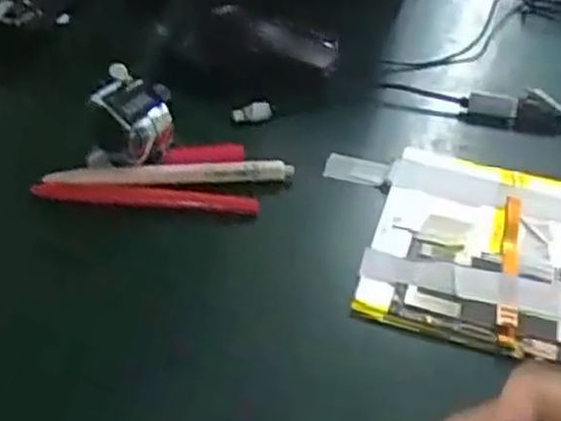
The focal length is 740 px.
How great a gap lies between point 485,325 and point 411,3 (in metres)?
0.309

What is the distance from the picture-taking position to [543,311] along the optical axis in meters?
0.350

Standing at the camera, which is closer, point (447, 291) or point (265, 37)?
point (447, 291)

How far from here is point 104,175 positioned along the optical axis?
413 mm

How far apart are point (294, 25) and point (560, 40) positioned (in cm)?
19.6

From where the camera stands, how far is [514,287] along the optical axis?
35.8 cm

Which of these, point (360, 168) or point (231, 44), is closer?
point (360, 168)

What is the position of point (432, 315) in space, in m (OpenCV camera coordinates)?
(0.072, 0.050, 0.350)

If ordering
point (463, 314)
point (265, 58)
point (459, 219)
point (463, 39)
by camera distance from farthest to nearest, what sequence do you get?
point (463, 39)
point (265, 58)
point (459, 219)
point (463, 314)

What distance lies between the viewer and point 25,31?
50.0 centimetres

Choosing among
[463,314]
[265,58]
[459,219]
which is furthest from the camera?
[265,58]

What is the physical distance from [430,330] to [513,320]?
0.127 ft

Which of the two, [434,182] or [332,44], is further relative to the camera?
[332,44]

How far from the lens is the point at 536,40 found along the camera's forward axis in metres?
0.533

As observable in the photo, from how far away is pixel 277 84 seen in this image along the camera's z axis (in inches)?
18.54

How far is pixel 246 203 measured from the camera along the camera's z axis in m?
0.400

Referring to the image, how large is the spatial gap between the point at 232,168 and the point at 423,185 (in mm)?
109

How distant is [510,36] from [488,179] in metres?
0.169

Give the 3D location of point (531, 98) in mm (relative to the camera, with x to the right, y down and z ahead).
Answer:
(156, -70, 458)

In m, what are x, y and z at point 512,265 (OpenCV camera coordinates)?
(0.116, 0.027, 0.367)

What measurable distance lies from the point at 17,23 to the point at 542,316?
0.385 m

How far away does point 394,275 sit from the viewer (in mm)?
366

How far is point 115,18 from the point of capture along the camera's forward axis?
529 millimetres
